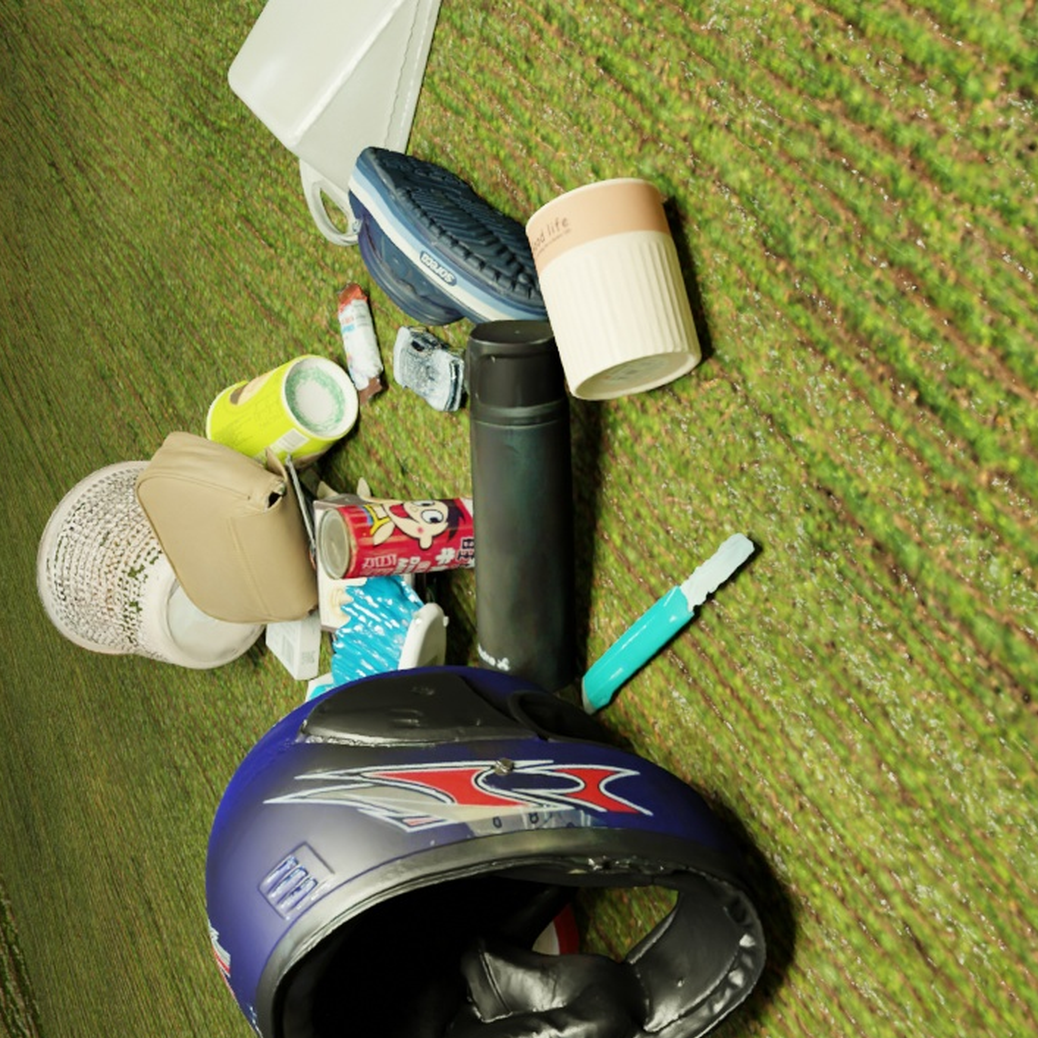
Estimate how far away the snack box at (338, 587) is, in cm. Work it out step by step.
Edges: (322, 483), (326, 631)
Physical span across the line of sight ≈ 12.1 cm
Span in the image = √((326 - 322)² + (631 - 483)²) = 148 px
Focal length ≈ 1350 px
Depth = focal length · physical span / span in the image = 1350 · 12.1 / 148 = 110.4 cm
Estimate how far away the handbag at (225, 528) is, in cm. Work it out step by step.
Edges: (180, 431), (273, 622)
Physical span across the line of sight ≈ 19.2 cm
Span in the image = √((273 - 180)² + (622 - 431)²) = 212 px
Depth = focal length · physical span / span in the image = 1350 · 19.2 / 212 = 122.3 cm
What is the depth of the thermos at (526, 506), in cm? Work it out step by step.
Edges: (516, 320), (531, 680)
Physical span across the line of sight ≈ 23.9 cm
Span in the image = √((531 - 516)² + (680 - 320)²) = 360 px
Depth = focal length · physical span / span in the image = 1350 · 23.9 / 360 = 89.6 cm
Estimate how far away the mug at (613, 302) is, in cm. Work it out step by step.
Edges: (585, 185), (638, 393)
Physical span across the line of sight ≈ 12.9 cm
Span in the image = √((638 - 585)² + (393 - 185)²) = 215 px
Depth = focal length · physical span / span in the image = 1350 · 12.9 / 215 = 81.0 cm
